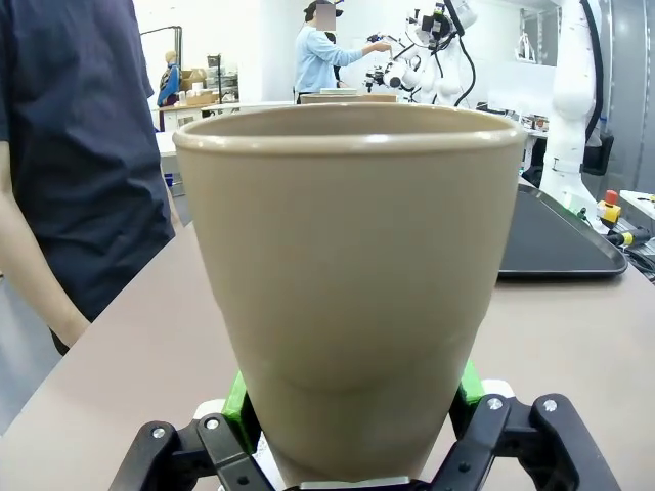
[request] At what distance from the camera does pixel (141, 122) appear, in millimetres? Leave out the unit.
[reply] 538
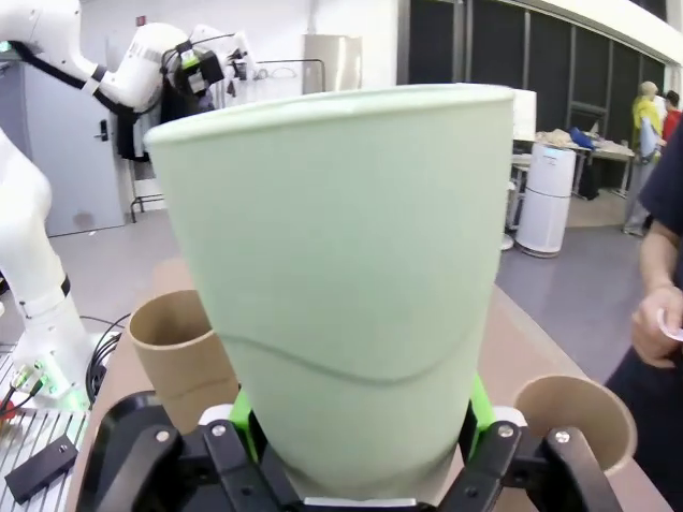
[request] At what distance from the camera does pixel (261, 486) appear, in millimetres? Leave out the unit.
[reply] 76
